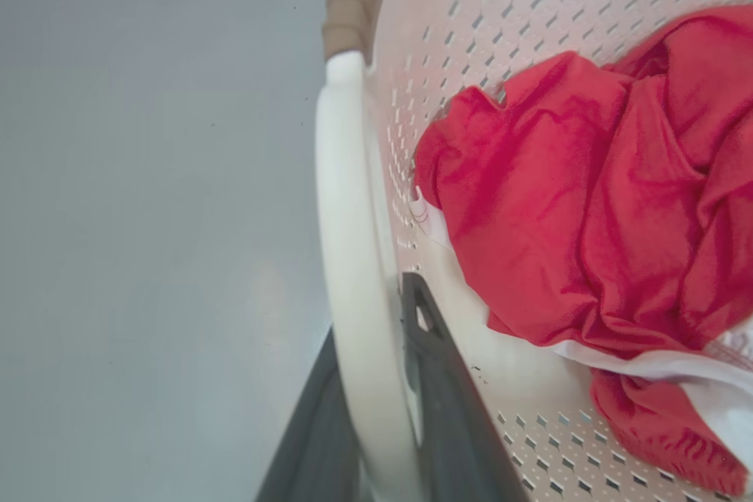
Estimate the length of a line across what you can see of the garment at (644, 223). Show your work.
Actual span ~ 18.7 cm
Edge pixels: (644, 42), (644, 458)
Span in the image = 458 - 42 = 416 px
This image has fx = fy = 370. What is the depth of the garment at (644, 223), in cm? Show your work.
Distance from the camera = focal length * actual span / span in the image = 370 * 18.7 / 416 = 16.6 cm
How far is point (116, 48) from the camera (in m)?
0.437
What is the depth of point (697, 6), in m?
0.158
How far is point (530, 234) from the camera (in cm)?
18.3
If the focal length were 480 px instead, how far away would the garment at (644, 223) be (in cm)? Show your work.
Distance from the camera = focal length * actual span / span in the image = 480 * 18.7 / 416 = 21.6 cm
